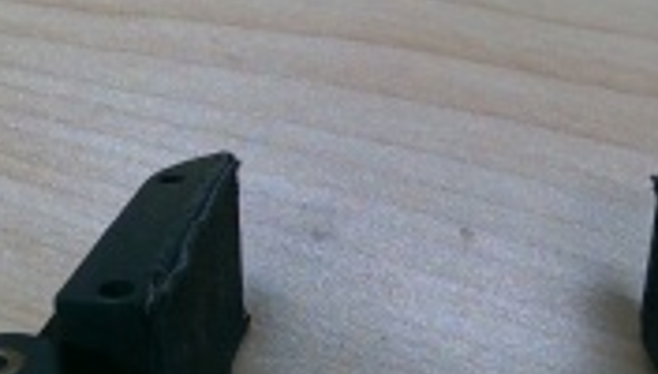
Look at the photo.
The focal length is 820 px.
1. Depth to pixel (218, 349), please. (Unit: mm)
84mm.
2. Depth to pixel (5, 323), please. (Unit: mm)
110mm.
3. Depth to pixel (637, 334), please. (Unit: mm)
105mm.
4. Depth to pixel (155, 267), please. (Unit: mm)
71mm.
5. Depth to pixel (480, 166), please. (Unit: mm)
119mm.
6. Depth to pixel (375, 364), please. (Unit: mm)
105mm.
